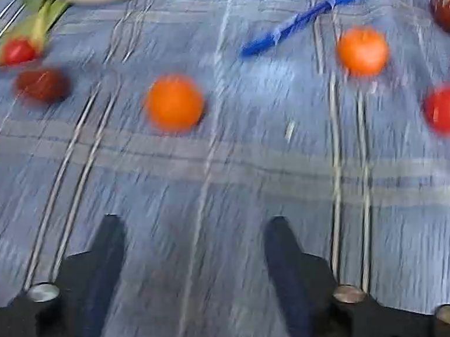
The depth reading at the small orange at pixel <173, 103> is 19.5 cm.
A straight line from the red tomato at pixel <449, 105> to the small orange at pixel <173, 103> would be 15.6 cm long.
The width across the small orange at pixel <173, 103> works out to 3.2 cm.
